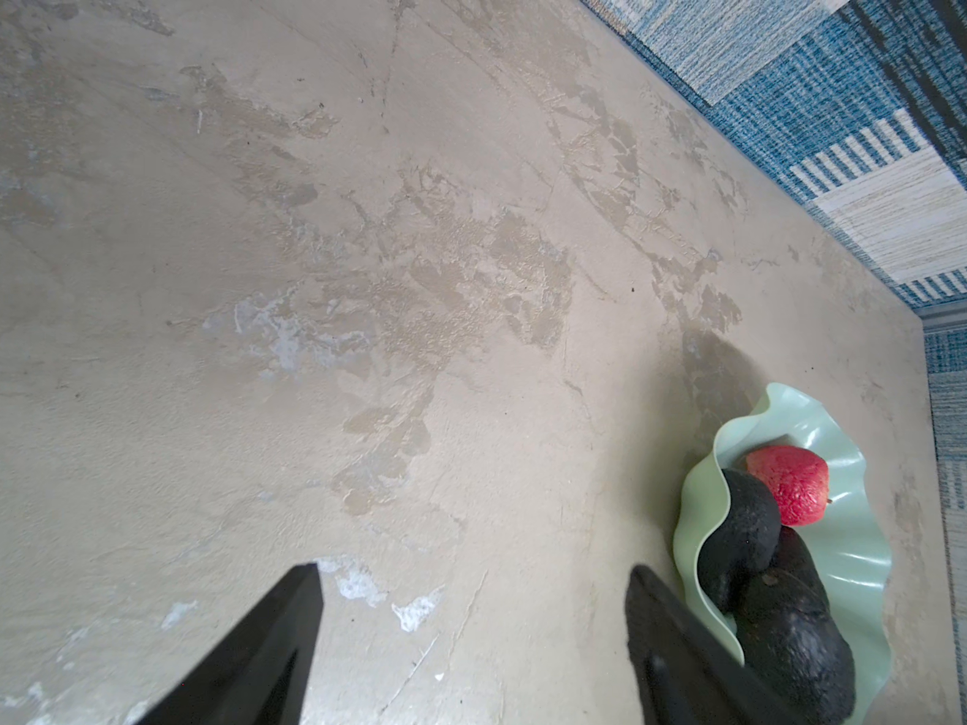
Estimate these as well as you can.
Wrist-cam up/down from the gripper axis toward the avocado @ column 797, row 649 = down
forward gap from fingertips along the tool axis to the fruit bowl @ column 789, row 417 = 20.5 centimetres
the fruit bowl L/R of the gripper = right
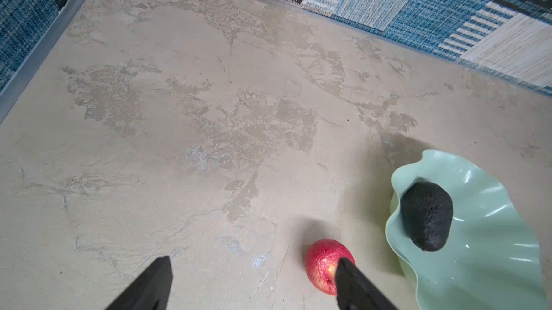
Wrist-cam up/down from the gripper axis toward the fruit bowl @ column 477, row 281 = down
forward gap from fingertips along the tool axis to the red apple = 10.6 centimetres
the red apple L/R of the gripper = right
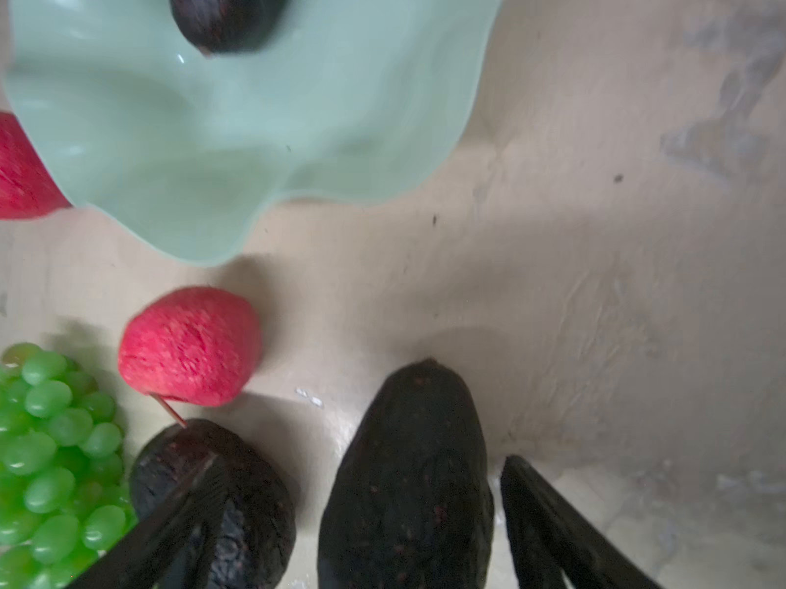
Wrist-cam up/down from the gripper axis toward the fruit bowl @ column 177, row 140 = up
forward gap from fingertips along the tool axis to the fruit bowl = 12.0 centimetres
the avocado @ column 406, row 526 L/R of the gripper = right
